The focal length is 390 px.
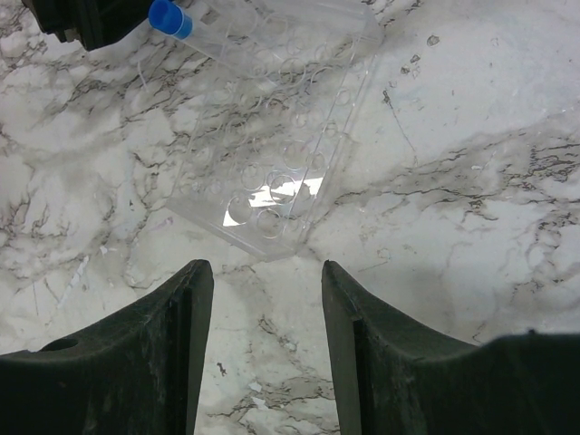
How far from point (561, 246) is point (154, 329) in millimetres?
182

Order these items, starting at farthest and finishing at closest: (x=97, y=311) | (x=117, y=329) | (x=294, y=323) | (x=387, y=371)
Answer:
(x=97, y=311), (x=294, y=323), (x=117, y=329), (x=387, y=371)

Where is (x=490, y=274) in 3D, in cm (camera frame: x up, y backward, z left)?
(-2.8, -19.3, -9.8)

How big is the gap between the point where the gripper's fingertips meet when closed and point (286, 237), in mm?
89

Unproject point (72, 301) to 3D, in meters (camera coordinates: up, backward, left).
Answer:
(-0.069, -0.315, 0.178)

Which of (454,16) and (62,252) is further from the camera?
(62,252)

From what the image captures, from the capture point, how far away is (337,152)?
224mm

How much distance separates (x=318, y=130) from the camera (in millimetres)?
229

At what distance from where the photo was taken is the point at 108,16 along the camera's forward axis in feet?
0.749

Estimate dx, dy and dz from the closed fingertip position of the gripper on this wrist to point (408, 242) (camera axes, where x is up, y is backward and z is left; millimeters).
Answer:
(7, -60, -71)

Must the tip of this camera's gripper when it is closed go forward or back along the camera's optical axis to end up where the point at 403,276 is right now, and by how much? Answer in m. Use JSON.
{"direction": "forward", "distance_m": 0.061}

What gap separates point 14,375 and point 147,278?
25.1 cm

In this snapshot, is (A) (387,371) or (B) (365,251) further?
(B) (365,251)

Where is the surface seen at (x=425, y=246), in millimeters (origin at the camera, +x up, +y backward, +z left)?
(-15, -205, -70)

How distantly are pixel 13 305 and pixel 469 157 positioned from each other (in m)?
0.390

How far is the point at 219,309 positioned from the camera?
257 millimetres

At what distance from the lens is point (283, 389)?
0.239 m

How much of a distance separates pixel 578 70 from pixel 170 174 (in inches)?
9.27

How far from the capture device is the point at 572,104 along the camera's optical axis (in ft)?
0.589

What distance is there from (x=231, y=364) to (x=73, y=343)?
195mm

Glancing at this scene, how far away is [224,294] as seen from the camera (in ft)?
0.839

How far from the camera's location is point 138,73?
284 millimetres

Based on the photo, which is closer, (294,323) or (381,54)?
(381,54)

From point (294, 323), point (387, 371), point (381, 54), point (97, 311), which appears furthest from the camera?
point (97, 311)

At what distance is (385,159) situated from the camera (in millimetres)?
213

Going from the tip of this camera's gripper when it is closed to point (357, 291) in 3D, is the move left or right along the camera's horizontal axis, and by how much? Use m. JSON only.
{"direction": "right", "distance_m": 0.028}

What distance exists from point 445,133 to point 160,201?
189 millimetres
